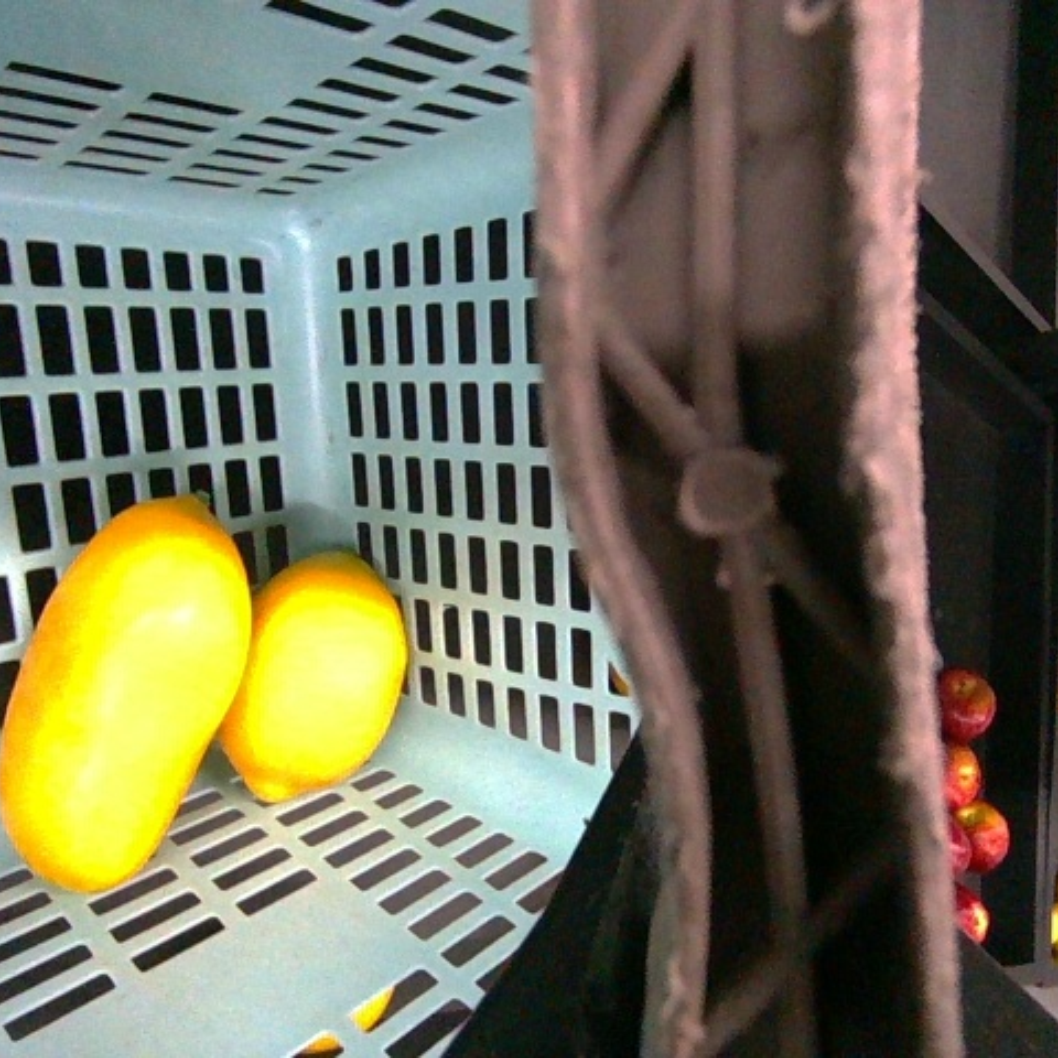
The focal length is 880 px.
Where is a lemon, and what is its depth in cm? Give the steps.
Position in the image: (320, 673)
Edge pixels: (287, 799), (353, 554)
Size in the image = √((353 − 287)² + (799 − 554)²) = 254 px
Physical size ≈ 8.8 cm
Distance = focal length × physical size / size in the image = 880 × 8.8 / 254 = 30.5 cm
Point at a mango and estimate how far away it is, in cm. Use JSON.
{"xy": [126, 691], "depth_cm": 24.7}
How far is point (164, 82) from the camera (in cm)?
20.7
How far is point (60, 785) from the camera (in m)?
0.24
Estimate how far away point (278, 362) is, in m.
0.32
